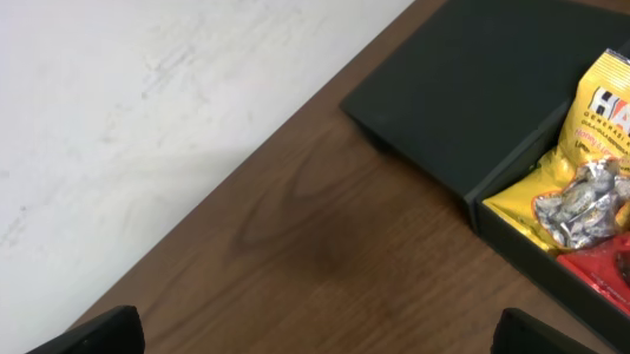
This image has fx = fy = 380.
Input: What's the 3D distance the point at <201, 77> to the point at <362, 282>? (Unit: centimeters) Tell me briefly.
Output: Taking depth into account, the point at <201, 77> and the point at <362, 282> are 29.8 centimeters apart.
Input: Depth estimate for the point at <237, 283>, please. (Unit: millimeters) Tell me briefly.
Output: The point at <237, 283> sits 443 millimeters from the camera.
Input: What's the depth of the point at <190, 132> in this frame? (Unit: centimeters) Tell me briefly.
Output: From the viewpoint of this photo, the point at <190, 132> is 48.7 centimeters away.
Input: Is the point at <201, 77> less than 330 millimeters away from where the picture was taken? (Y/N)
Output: N
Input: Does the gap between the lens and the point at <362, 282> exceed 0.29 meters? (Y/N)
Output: Y
